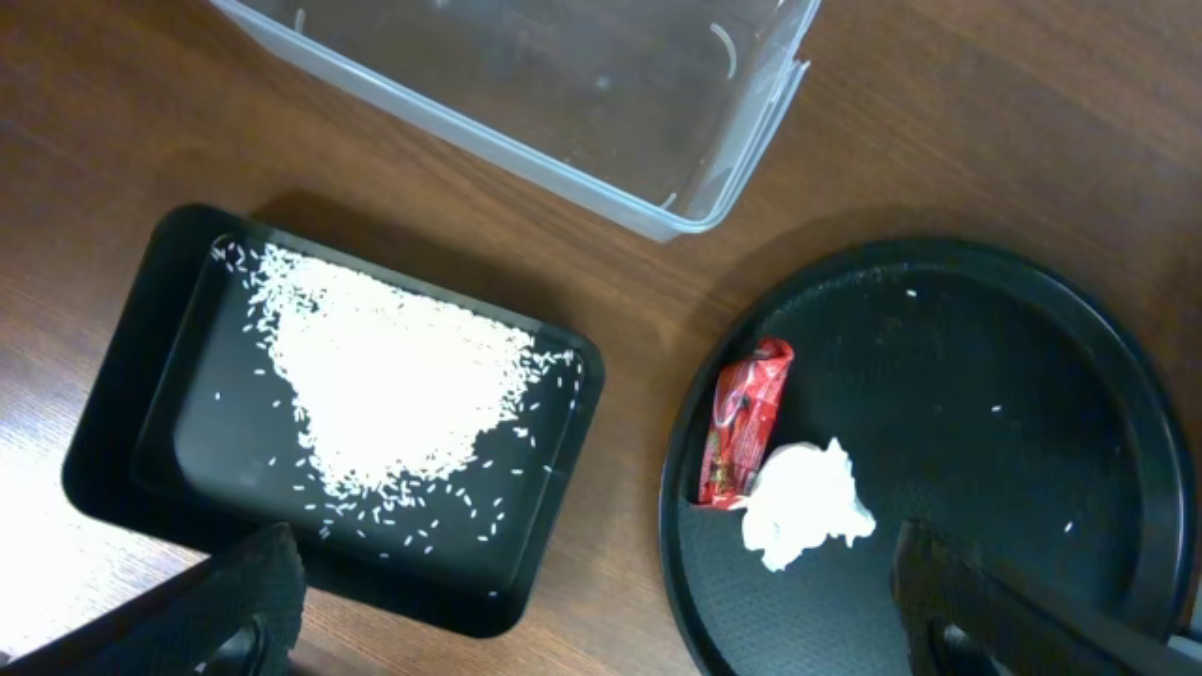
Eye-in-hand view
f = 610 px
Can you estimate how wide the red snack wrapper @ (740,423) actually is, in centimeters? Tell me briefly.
The real width of the red snack wrapper @ (740,423) is roughly 3.6 cm.

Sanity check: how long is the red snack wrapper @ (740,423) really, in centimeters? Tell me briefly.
The true length of the red snack wrapper @ (740,423), not its pixel size, is 10.9 cm.

